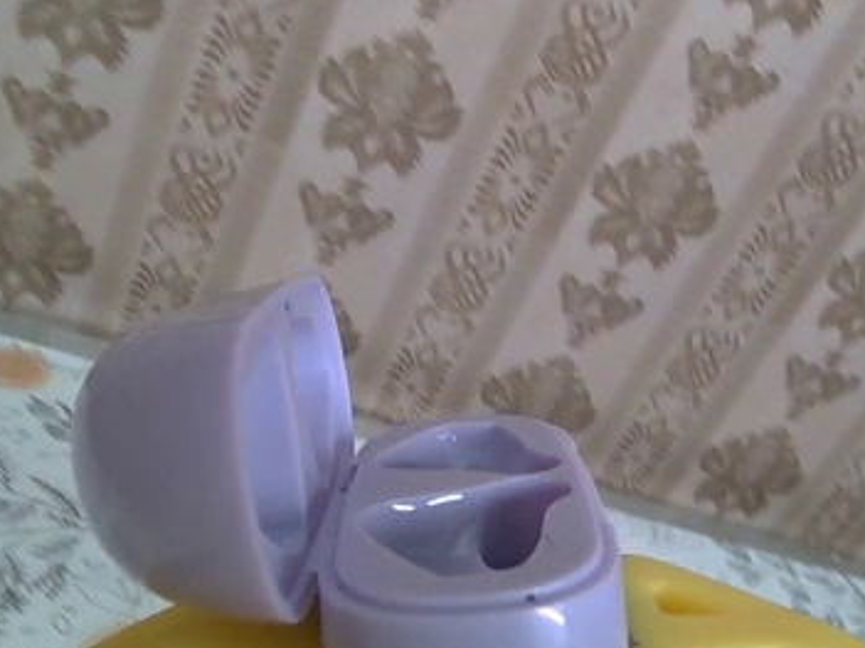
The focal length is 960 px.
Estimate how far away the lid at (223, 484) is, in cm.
7.1
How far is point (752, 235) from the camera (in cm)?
49.3
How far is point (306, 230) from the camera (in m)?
0.479
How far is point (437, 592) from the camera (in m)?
0.059
